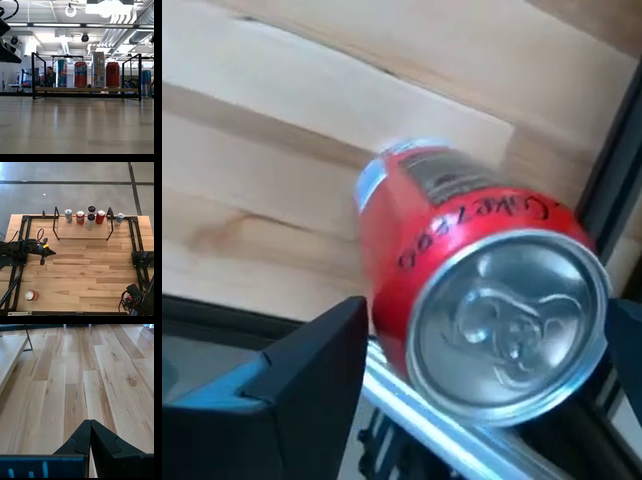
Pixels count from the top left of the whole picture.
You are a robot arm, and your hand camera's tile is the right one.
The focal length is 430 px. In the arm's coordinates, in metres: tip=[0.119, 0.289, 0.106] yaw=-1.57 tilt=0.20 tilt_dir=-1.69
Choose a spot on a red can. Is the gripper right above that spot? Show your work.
Red can: pixel (482, 300)
Going straight down, the gripper lands at: (498, 315)
Offset right in the image ≈ -0.006 m
Offset up in the image ≈ 0.007 m
Image right, in the arm's axes = (cos(yaw), sin(yaw)) = (cos(-1.57), sin(-1.57)) = (0.001, -1.000)
Image up, in the arm's axes = (-sin(yaw), cos(yaw)) = (1.000, 0.001)
Move = offset right × image right + offset up × image up = -0.006 × (0.001, -1.000) + 0.007 × (1.000, 0.001) = (0.007, 0.006) m
Target = tip + move = (0.119, 0.289) + (0.007, 0.006) = (0.126, 0.295) m
Length of the move = √(0.007² + 0.006²) = 0.009 m
Lined up (within 0.02 m)? 0.009 < 0.02, so yes
